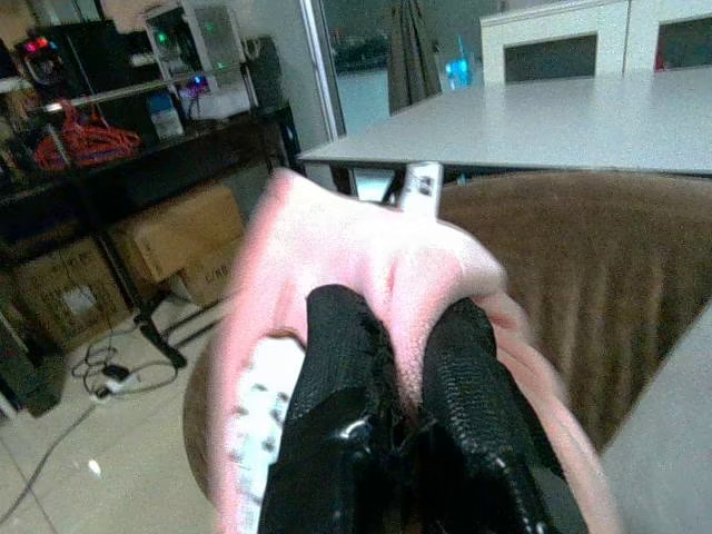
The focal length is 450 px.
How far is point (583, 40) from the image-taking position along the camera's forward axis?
3.551 feet

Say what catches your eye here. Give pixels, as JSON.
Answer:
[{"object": "small white tag", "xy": [423, 184]}]

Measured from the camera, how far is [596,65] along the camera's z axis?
1.088 meters

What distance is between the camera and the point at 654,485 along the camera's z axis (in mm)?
342

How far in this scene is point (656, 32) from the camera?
0.995 m

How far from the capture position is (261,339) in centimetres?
12.8

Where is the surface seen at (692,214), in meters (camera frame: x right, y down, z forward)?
(0.341, -0.051, 0.458)

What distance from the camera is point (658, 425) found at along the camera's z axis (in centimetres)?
35.8

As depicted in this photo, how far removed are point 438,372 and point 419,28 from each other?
1789 millimetres

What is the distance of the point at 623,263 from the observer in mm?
479

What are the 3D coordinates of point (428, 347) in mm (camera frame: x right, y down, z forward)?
(11, 13, 70)

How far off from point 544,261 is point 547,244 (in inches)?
0.83

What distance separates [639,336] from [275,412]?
1.536 feet

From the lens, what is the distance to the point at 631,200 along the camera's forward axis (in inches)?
19.57

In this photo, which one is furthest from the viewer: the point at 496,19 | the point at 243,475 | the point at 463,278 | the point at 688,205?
the point at 496,19

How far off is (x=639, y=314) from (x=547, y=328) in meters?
0.091

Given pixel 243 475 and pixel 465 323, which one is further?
pixel 243 475

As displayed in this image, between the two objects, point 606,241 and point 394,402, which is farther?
point 606,241
